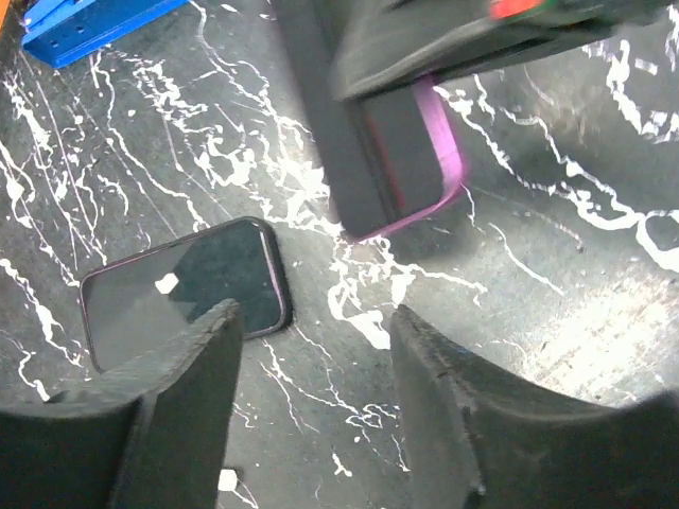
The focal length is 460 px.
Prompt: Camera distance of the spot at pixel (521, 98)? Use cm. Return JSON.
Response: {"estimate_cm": 26.1}

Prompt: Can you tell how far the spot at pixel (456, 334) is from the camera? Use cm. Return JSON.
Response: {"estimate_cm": 26.1}

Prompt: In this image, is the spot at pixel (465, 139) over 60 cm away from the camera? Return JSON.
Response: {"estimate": false}

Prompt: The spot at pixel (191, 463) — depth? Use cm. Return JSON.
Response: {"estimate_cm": 10.6}

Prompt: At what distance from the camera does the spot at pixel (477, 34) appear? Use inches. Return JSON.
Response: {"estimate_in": 4.7}

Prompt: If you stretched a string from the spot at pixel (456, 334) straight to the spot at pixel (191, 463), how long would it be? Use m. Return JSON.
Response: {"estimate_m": 0.184}

